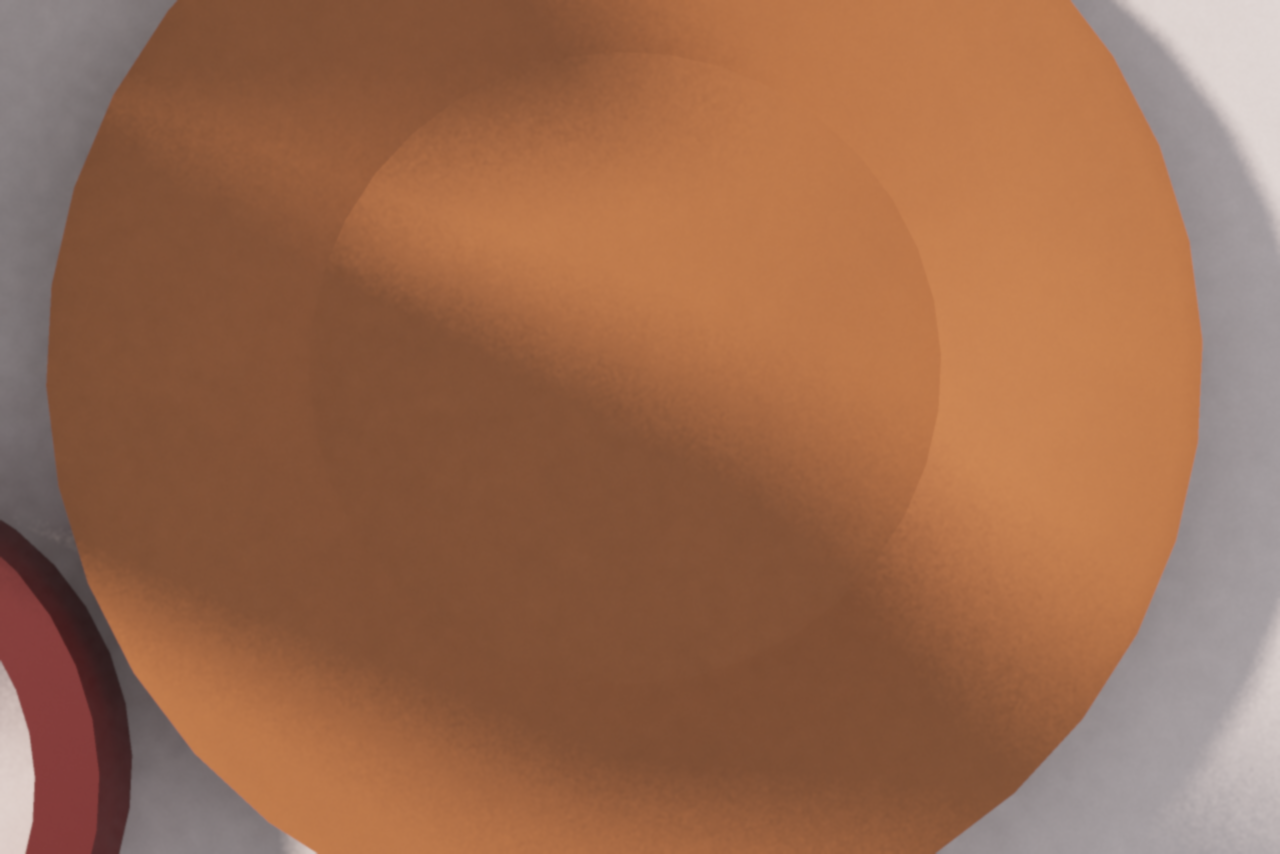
**Question:** What distance is the plate at x=624, y=411 from the camera at?
**Answer:** About 388 millimetres from the camera.

**Question:** From the camera, how far is pixel x=1035, y=117?
**Answer:** Depth: 379 millimetres.

**Question:** Tell me the distance from the viewpoint to pixel x=937, y=222.
**Answer:** 386 millimetres or so.

**Question:** distance camera pixel x=532, y=809
**Answer:** Somewhere near 379 millimetres.

**Question:** Does pixel x=806, y=605 lie beyond 800 millimetres of the camera?
**Answer:** no

